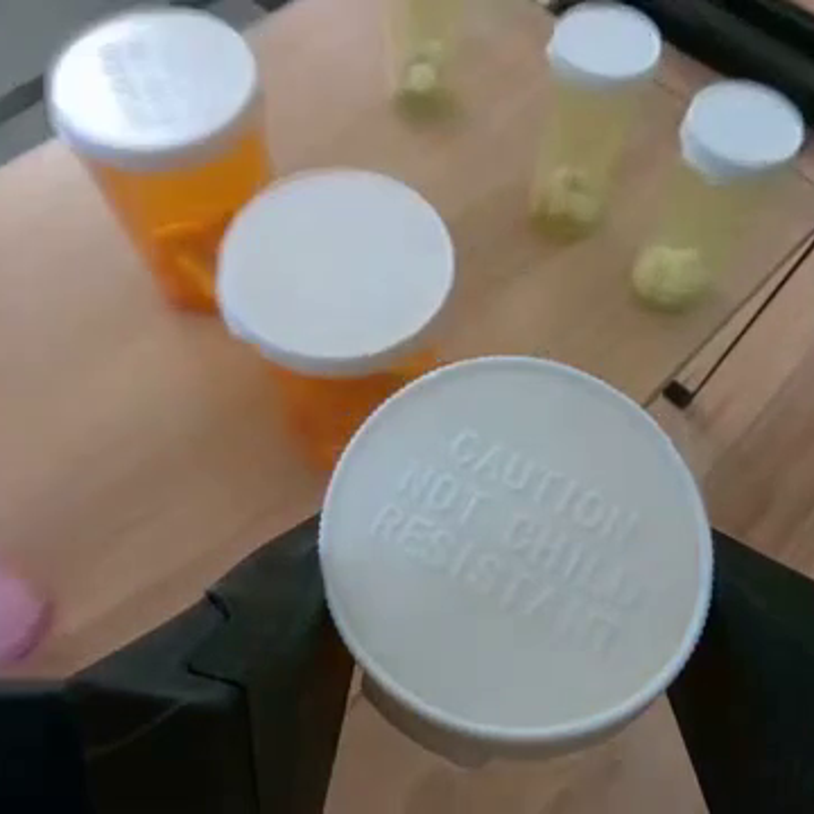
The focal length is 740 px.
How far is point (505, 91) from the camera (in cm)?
25.4
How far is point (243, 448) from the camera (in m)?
0.191
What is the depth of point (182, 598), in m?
0.173
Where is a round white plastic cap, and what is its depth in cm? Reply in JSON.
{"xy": [518, 539], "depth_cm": 8.3}
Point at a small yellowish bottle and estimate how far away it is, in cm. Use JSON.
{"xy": [740, 134], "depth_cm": 16.4}
